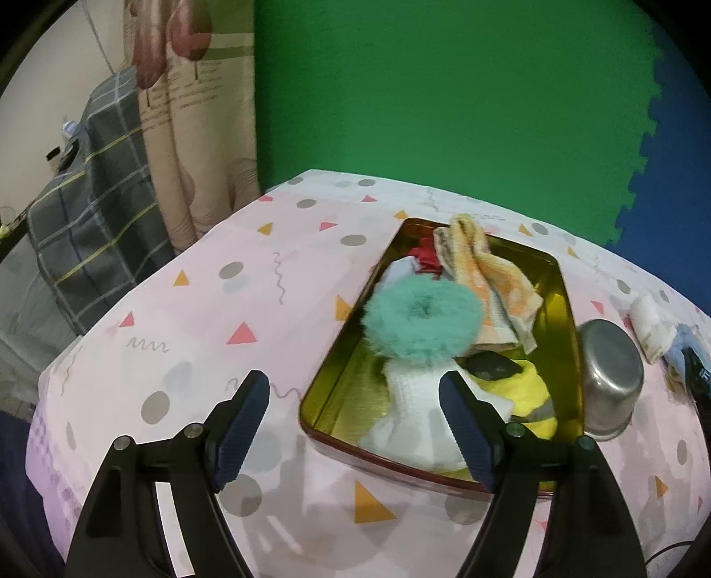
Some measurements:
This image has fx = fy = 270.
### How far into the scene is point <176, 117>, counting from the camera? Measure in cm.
around 29.1 cm

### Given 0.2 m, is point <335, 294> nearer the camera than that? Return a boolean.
false

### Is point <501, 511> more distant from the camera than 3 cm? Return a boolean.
true

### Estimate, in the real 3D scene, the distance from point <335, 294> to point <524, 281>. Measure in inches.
around 7.0 in

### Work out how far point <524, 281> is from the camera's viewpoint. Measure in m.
around 0.198 m

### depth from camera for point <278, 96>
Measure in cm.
around 46.8 cm

